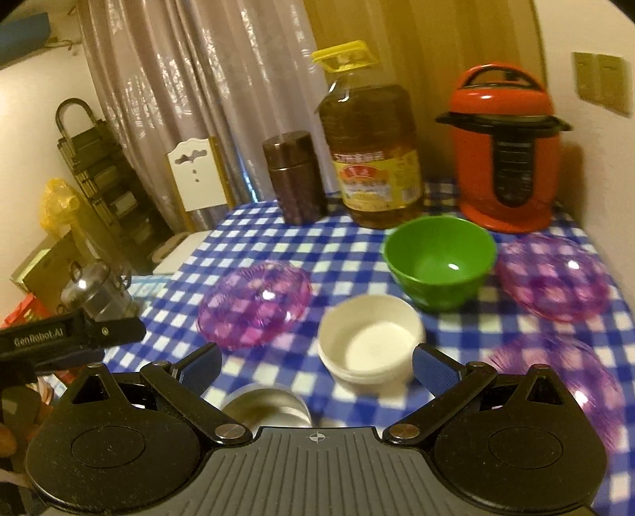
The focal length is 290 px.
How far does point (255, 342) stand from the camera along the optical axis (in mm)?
419

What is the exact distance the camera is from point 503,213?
0.442 meters

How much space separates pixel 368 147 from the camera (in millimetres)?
469

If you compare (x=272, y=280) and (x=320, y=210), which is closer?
(x=272, y=280)

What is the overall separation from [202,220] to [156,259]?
46.0cm

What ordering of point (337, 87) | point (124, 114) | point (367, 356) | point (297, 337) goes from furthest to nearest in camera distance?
point (124, 114) → point (337, 87) → point (297, 337) → point (367, 356)

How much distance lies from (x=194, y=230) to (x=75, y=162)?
1.126 m

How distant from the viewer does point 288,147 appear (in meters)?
0.575

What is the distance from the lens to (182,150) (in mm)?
1433

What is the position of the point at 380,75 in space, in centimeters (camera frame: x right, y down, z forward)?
(11.5, -35.7, 44.0)

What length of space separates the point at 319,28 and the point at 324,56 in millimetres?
203

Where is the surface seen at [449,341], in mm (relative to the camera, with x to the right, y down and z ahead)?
(164, 84, 336)

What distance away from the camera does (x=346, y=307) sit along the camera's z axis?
36.6 cm

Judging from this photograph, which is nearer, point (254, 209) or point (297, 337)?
point (297, 337)

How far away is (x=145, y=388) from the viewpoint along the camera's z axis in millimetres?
75

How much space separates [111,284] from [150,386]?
1.121m

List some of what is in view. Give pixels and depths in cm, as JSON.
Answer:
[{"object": "metal bowl", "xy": [266, 409], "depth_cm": 30.5}, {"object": "green bowl", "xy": [441, 258], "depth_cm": 42.2}, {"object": "brown jar", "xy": [295, 176], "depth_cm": 61.1}, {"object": "white bowl", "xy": [371, 343], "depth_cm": 36.7}, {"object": "large oil bottle", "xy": [371, 155], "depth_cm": 47.4}, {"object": "red pressure cooker", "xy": [506, 146], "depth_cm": 35.7}]

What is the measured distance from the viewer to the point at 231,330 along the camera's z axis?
44.9 cm
